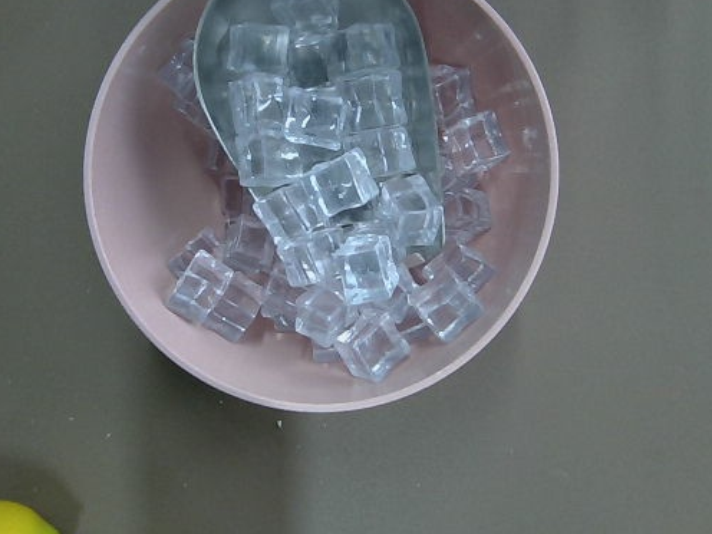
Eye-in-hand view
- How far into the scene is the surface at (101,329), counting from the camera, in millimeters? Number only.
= 381
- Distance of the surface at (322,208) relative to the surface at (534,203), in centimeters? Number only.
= 9.3
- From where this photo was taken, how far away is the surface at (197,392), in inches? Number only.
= 15.0
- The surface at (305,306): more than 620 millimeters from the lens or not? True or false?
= false
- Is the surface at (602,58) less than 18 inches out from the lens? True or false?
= true
